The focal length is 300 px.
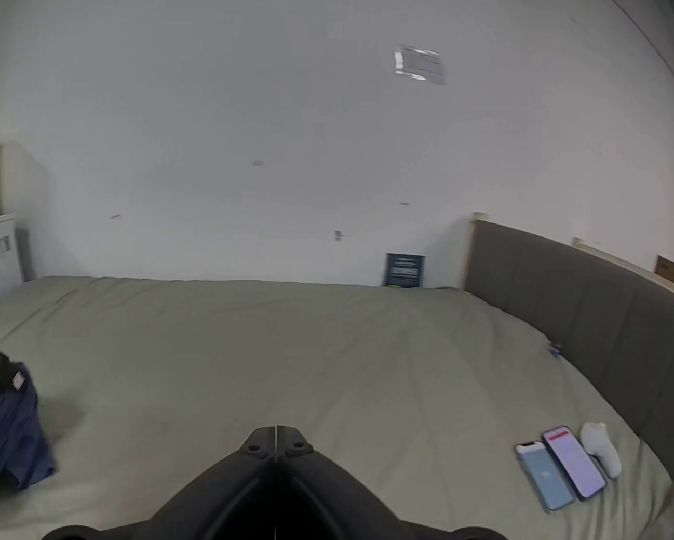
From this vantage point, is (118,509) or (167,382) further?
(167,382)

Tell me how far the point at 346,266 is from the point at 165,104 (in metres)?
1.039

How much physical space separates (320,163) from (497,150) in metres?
0.844

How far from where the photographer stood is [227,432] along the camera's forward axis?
378mm

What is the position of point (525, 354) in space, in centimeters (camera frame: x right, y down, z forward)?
(50.8, 20.0, 67.0)

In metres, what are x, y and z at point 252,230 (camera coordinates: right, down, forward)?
(-0.340, -0.166, 1.163)

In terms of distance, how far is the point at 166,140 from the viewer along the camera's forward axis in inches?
39.86

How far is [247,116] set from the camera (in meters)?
1.050

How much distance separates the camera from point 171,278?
3.772ft

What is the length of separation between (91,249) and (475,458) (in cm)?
158.3

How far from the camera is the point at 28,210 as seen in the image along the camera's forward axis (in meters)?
0.923

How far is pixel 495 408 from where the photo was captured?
494mm

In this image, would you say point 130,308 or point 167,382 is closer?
point 167,382

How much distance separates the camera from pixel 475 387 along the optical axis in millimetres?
558

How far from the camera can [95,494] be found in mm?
206

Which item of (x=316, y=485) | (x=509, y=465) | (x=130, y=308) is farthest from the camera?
(x=130, y=308)

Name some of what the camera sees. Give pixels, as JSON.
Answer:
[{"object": "grey padded headboard", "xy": [595, 316]}]

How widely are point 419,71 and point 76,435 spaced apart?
1.593 metres
